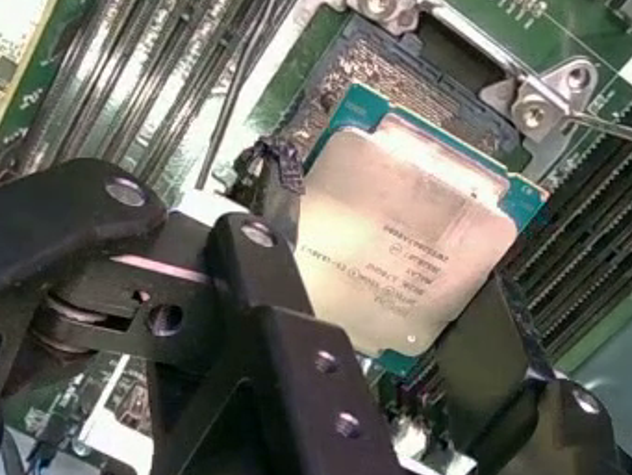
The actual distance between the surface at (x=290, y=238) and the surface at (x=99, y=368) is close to 12.6 cm.
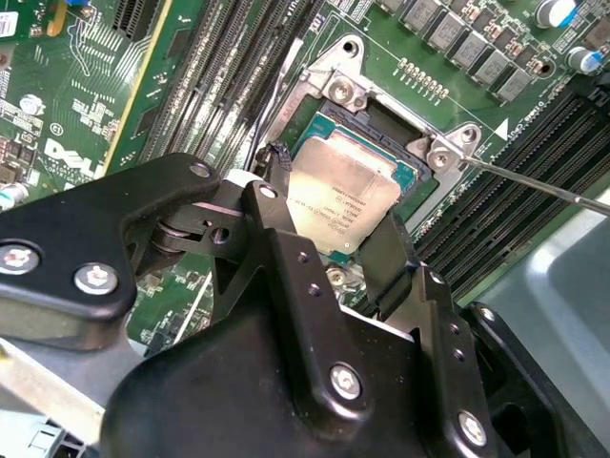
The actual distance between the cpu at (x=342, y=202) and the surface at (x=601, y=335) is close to 10.5 cm.
